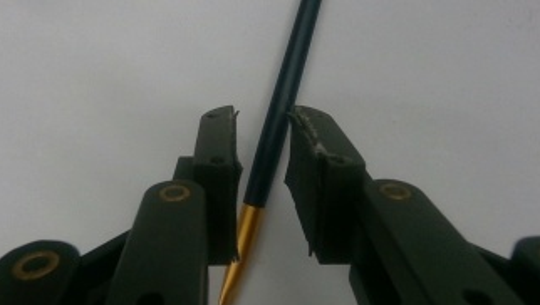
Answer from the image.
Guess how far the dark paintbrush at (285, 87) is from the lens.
Depth: 12.1 centimeters.
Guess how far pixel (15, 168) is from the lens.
Depth: 13.0 centimeters.
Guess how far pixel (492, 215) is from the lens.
Depth: 12.4 centimeters.
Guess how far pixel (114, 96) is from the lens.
Depth: 12.8 centimeters.
